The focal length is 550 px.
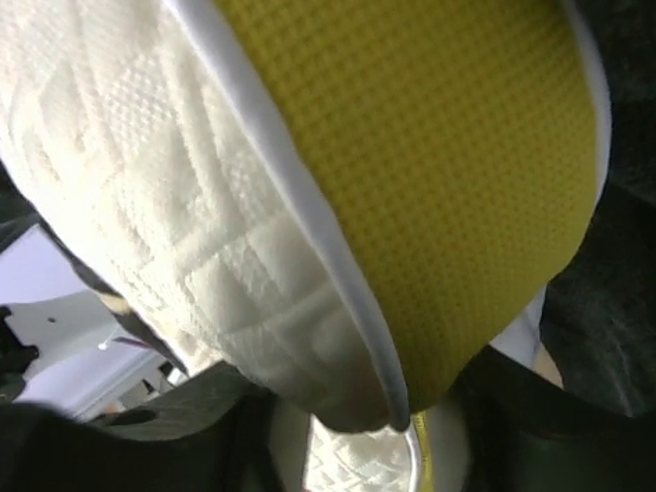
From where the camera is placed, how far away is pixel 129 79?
6.9cm

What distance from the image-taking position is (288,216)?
0.068 m

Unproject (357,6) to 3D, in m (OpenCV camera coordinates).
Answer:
(0.003, -0.027, 0.062)

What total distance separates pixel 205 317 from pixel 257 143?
2.9 cm

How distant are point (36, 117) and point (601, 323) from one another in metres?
0.156

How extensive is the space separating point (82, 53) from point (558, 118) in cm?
6.3

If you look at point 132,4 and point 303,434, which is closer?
point 132,4

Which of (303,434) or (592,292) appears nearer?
(303,434)

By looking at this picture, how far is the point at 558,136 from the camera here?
72 mm

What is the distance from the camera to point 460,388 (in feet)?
0.285

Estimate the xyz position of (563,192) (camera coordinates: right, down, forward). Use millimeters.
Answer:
(34, -8, 77)

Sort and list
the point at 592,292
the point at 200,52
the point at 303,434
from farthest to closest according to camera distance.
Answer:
1. the point at 592,292
2. the point at 303,434
3. the point at 200,52

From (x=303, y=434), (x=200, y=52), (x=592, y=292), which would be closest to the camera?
(x=200, y=52)

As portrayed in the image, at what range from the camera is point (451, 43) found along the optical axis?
6.5 centimetres

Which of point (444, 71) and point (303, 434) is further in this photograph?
point (303, 434)

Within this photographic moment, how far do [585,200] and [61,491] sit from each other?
76 millimetres

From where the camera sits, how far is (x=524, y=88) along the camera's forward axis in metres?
0.069

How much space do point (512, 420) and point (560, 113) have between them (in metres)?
0.041

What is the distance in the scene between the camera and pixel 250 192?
68 millimetres

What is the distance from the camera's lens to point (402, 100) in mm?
65

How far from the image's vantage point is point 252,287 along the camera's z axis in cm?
7.5

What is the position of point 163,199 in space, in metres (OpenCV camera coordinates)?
(-0.021, -0.006, 0.073)
